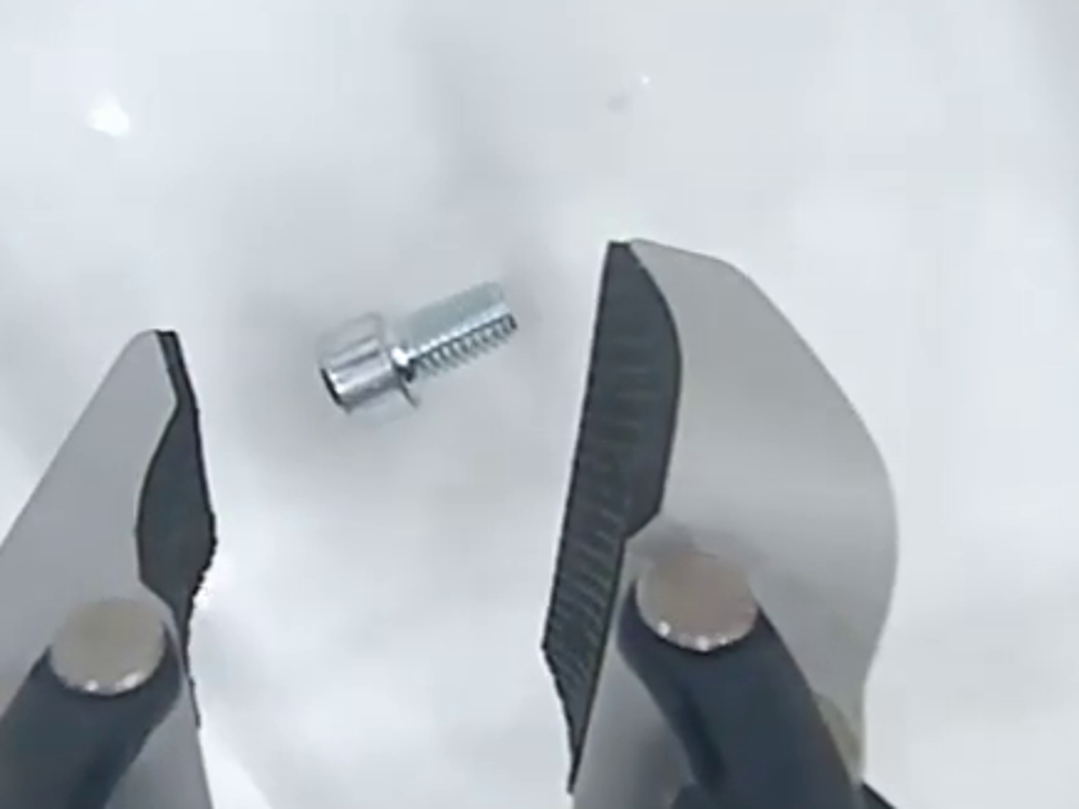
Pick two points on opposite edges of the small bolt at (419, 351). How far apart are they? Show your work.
True span ≈ 2.6 cm
Opposite edges: (322, 383), (515, 321)
Span in pixels = √((515 − 322)² + (383 − 321)²) = 203 px
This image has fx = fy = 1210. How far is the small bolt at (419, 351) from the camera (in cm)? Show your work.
Distance from the camera = focal length × true span ÷ span in pixels = 1210 × 2.6 ÷ 203 = 15.5 cm
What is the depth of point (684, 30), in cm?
13.2
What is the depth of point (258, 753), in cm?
19.1
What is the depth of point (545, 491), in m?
0.163
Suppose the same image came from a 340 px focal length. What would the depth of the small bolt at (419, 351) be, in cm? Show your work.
Distance from the camera = focal length × true span ÷ span in pixels = 340 × 2.6 ÷ 203 = 4.4 cm
